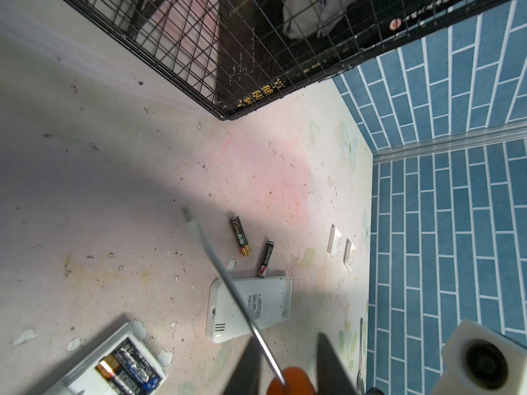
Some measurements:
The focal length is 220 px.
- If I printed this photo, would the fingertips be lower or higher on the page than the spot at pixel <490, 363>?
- higher
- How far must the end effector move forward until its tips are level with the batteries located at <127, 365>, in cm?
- 3.3 cm
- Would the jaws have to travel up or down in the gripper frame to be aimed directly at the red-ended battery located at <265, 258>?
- down
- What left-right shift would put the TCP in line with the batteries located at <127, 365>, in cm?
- 10.8 cm to the left
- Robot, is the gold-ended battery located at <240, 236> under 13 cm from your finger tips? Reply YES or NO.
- NO
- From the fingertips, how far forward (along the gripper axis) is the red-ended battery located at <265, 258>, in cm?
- 16.5 cm
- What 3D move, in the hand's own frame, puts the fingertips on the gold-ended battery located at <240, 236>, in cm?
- 4.8 cm to the left; 4.1 cm down; 14.9 cm forward
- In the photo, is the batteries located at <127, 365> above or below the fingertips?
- below
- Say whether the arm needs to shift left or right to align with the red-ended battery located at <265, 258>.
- left
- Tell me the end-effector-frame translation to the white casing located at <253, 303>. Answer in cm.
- 3.4 cm to the left; 10.2 cm down; 11.7 cm forward
